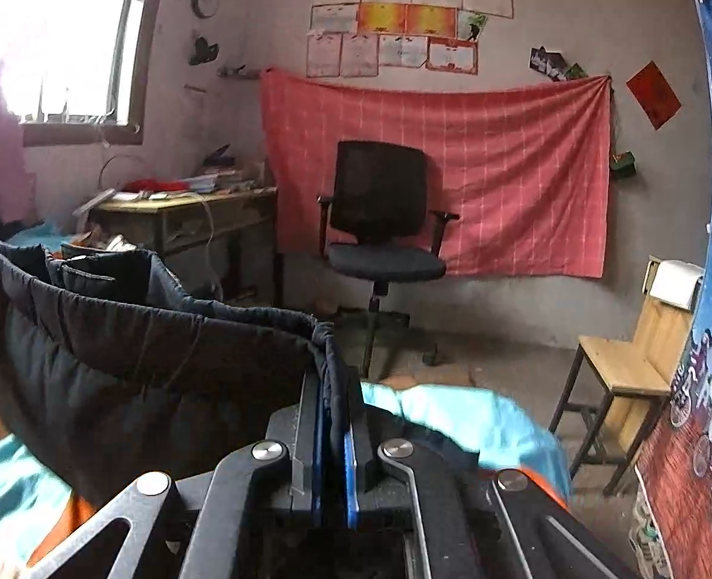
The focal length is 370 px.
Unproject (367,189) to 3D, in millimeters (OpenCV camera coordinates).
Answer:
(57, -467, 1694)

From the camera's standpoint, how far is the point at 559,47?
147.3 centimetres

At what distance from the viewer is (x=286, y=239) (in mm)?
1964

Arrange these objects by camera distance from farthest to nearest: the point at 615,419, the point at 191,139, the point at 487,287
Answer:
the point at 487,287 > the point at 191,139 > the point at 615,419

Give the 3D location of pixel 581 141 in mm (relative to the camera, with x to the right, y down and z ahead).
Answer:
(1219, -773, 1593)

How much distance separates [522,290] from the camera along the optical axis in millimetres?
1899

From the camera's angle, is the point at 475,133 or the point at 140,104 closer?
the point at 140,104

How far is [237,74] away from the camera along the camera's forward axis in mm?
1710

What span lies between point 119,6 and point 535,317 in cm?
256.0

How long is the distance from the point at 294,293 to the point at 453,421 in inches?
67.42

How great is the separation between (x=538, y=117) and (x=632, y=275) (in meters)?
1.045

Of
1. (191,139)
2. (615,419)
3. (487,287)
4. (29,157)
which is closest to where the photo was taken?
(29,157)

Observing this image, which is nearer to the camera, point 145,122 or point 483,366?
point 145,122

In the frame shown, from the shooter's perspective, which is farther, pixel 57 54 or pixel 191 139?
pixel 191 139

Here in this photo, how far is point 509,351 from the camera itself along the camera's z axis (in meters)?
1.883

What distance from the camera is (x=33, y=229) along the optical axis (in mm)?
720

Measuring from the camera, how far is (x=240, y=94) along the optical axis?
1808mm

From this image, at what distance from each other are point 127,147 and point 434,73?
1521 mm

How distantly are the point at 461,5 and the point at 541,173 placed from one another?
1.021 m

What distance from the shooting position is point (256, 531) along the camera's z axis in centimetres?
5.8

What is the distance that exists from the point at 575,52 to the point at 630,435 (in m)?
1.896

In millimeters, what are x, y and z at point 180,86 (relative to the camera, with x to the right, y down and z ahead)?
(-807, -950, 1397)

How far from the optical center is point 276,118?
1.793 metres
